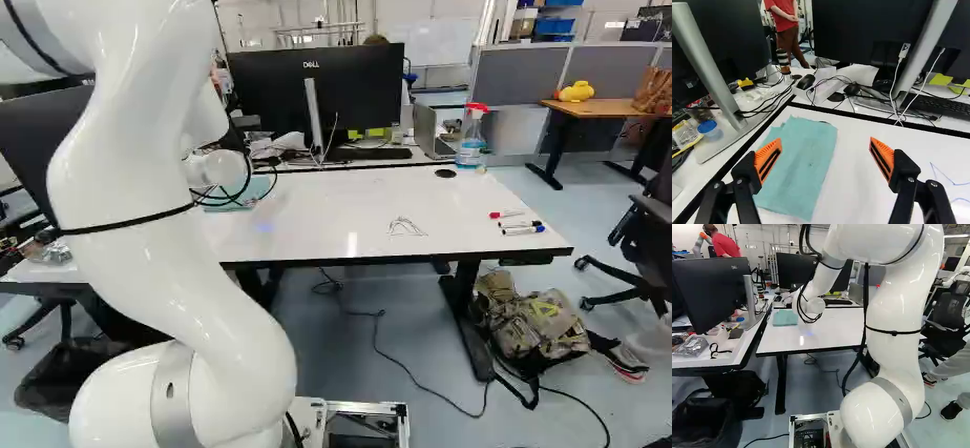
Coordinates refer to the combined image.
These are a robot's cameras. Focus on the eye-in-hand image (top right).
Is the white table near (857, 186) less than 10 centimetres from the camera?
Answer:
nope
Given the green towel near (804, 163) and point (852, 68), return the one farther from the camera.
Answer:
point (852, 68)
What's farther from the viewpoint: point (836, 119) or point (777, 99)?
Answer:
point (777, 99)
